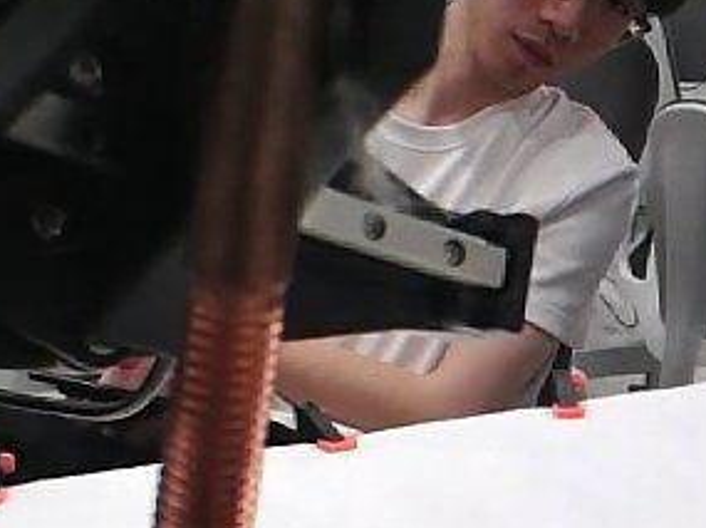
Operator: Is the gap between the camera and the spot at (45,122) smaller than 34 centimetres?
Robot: yes
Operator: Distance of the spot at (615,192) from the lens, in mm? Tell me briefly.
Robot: The spot at (615,192) appears at a camera distance of 1006 millimetres.
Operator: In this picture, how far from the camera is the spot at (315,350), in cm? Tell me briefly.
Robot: In this image, the depth of the spot at (315,350) is roughly 95.0 centimetres.
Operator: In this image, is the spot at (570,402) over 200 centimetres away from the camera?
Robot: no
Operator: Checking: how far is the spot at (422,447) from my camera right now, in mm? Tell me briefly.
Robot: Looking through the camera, the spot at (422,447) is about 689 millimetres away.
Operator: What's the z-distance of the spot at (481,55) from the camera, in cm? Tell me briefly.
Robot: Measured from the camera, the spot at (481,55) is 100.7 centimetres away.
